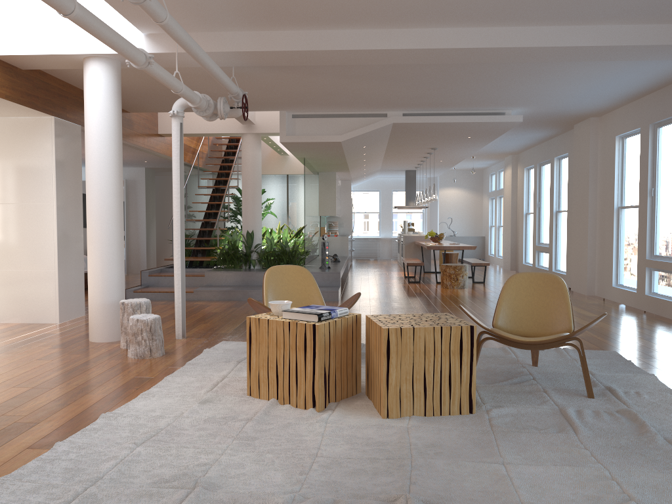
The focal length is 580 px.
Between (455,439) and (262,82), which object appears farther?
(262,82)

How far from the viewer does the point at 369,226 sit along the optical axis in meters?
18.3

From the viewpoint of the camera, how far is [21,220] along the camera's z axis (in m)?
6.42

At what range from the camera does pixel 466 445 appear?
2.88 metres

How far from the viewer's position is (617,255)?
8.27 m

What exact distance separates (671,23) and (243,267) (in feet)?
22.2

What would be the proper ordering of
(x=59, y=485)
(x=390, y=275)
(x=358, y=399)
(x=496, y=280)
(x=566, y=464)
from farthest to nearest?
(x=390, y=275), (x=496, y=280), (x=358, y=399), (x=566, y=464), (x=59, y=485)

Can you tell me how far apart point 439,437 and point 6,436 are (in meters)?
2.23

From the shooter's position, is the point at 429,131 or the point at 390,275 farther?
the point at 390,275

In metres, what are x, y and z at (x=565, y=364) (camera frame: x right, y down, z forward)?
(1.78, 0.87, 4.52)

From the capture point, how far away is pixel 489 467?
2590mm

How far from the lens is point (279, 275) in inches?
199

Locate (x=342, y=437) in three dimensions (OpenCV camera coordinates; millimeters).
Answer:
(35, 950, 2983)

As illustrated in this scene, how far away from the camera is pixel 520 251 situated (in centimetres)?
1326

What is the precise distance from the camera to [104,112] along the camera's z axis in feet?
17.5

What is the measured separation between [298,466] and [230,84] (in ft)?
12.7

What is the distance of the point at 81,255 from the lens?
22.8 feet

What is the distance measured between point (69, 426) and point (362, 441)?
5.26 feet

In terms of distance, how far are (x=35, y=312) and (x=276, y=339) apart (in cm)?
417

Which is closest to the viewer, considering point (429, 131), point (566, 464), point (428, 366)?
point (566, 464)

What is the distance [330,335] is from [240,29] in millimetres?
3041

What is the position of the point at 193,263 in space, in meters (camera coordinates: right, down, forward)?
(-2.47, 0.20, 10.10)
